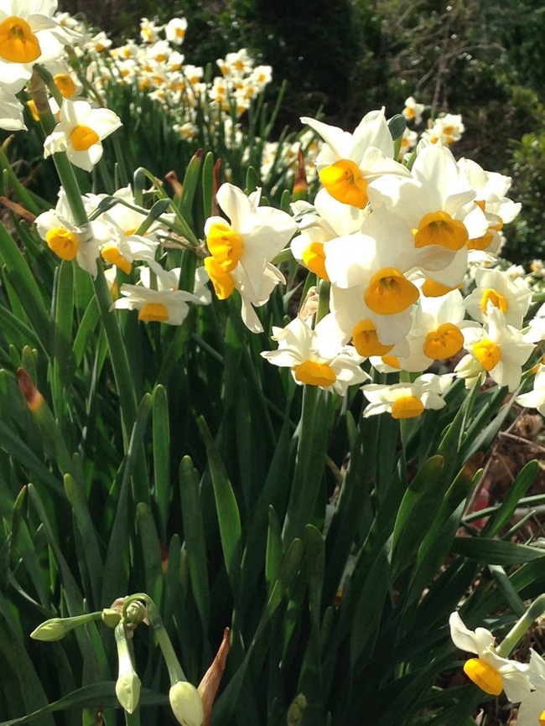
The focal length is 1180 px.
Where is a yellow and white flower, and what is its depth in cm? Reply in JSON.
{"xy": [435, 211], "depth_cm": 39.7}
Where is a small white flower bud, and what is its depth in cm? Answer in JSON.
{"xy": [128, 690], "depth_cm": 40.2}
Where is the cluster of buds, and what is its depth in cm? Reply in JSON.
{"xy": [127, 675], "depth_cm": 40.7}
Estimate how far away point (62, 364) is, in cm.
56.6
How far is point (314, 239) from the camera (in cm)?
42.7
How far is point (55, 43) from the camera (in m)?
0.463
